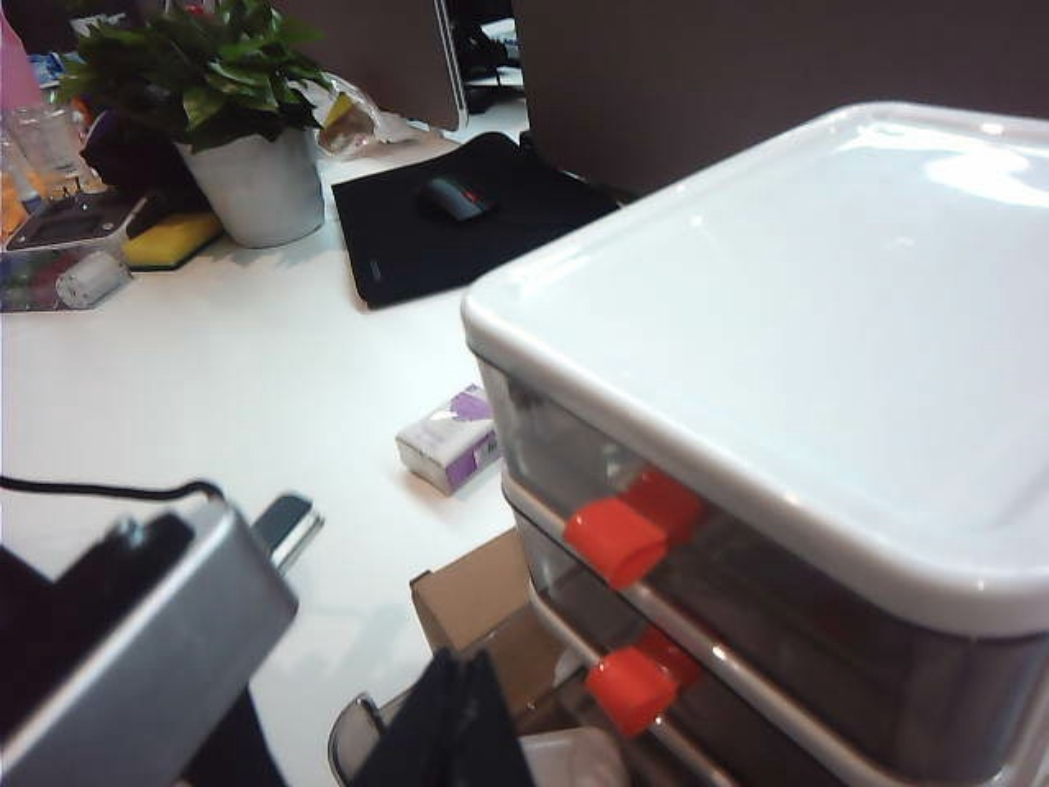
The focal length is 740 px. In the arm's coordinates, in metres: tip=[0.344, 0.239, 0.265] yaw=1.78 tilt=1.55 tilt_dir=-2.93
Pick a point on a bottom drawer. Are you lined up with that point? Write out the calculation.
Bottom drawer: at (726, 741)
Spot straight below the gripper: (464, 681)
Gap right in the image ≈ 0.043 m
Gap up in the image ≈ 0.039 m, after correcting for the viewing angle (in raw pixels, the point is below the landing spot)
Image right, in the arm's axes = (cos(yaw), sin(yaw)) = (cos(1.78), sin(1.78)) = (-0.208, 0.978)
Image up, in the arm's axes = (-sin(yaw), cos(yaw)) = (-0.978, -0.208)
Move = gap right · image right + gap up · image up = 0.043 · (-0.208, 0.978) + 0.039 · (-0.978, -0.208) = (-0.047, 0.034) m
Target = tip + move = (0.344, 0.239) + (-0.047, 0.034) = (0.297, 0.273) m
Length of the move = √((-0.047)² + 0.034²) = 0.058 m
Lined up (within 0.02 m)? 0.058 ≥ 0.02, so no
